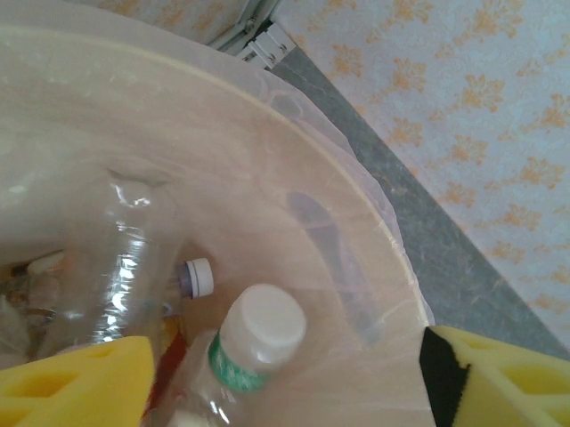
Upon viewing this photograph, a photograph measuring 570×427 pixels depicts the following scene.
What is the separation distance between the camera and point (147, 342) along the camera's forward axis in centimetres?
9.4

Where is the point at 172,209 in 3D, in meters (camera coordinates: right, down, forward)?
(-0.062, -0.003, 0.200)

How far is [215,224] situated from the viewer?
21.9 centimetres

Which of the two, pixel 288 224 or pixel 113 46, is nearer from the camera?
pixel 113 46

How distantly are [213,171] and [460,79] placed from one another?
1.334ft

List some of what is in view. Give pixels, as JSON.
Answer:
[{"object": "white-capped bottle", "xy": [258, 334]}]

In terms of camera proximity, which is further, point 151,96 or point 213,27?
point 213,27

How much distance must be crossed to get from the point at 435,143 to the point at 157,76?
0.51 metres

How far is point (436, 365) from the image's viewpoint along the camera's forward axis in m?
0.08

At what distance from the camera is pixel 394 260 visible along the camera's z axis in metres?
0.15

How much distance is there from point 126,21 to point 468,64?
0.43 meters

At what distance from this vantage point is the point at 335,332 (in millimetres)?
190

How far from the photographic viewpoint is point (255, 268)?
0.765 ft

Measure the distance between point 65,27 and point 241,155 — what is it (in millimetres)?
76

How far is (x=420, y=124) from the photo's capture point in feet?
1.71

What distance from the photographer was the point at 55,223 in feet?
0.68

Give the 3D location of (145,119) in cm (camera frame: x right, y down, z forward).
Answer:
(-5.1, -3.6, 13.2)

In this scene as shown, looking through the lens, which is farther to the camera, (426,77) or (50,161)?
(426,77)
